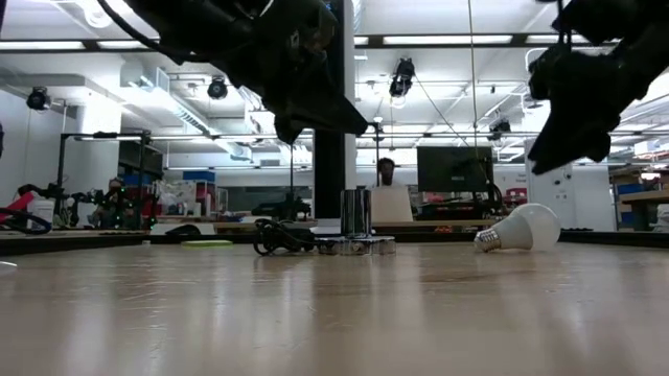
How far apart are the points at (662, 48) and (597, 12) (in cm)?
7.7
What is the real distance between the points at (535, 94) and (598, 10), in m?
0.109
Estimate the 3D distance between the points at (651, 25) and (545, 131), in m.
0.157
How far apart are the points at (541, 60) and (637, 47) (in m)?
0.090
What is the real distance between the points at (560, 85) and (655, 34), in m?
0.095
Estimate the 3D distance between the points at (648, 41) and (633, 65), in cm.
3.0
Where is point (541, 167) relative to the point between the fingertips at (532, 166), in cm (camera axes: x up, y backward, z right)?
-0.1, -1.3, 1.9
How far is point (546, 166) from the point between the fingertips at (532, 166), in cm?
2.6
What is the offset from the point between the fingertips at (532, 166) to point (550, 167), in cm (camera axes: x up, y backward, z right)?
-0.1, -0.8, 2.7
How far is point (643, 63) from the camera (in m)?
0.373
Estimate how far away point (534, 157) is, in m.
0.400
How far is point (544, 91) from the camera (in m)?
0.447
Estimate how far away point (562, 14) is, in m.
0.408
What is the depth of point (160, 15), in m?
0.339
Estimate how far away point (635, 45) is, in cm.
37.9
